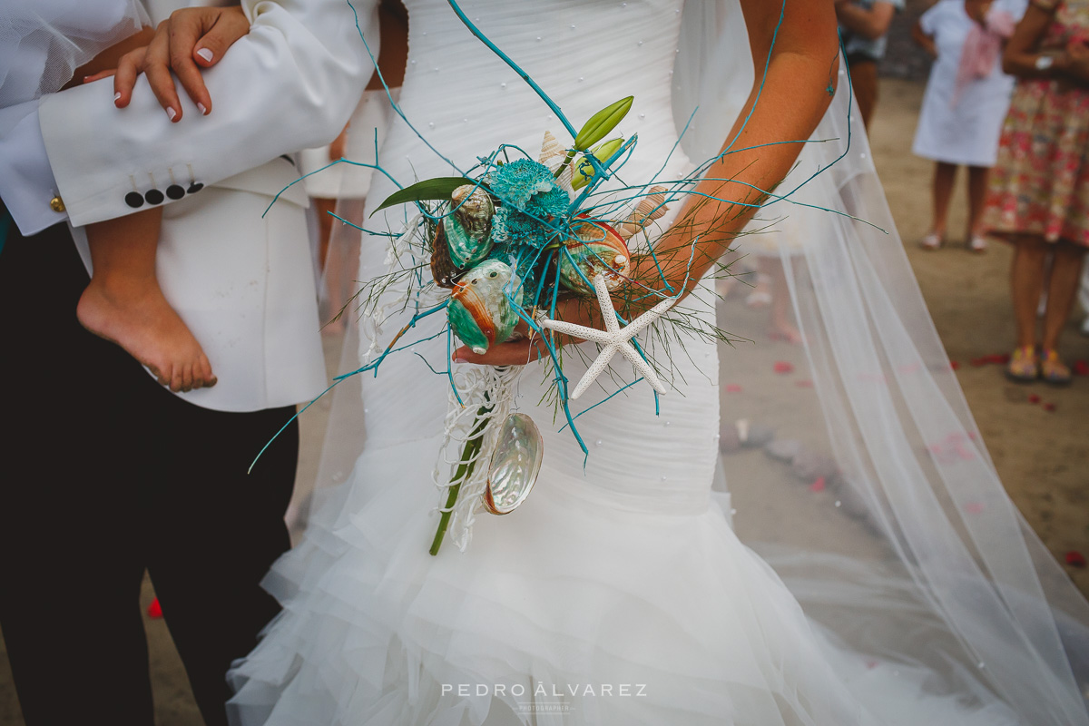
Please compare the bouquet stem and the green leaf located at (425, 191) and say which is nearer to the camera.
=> Between the green leaf located at (425, 191) and the bouquet stem, the nearer to the camera turns out to be the green leaf.
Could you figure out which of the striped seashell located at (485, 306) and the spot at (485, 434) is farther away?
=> As for the striped seashell located at (485, 306) and the spot at (485, 434), the farther away is the spot at (485, 434).
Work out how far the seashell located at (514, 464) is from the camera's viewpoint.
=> The distance between the lens and the seashell located at (514, 464) is 0.908 metres.
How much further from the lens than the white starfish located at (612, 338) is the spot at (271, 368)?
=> The depth gap between the white starfish located at (612, 338) and the farther spot at (271, 368) is 0.311 metres.
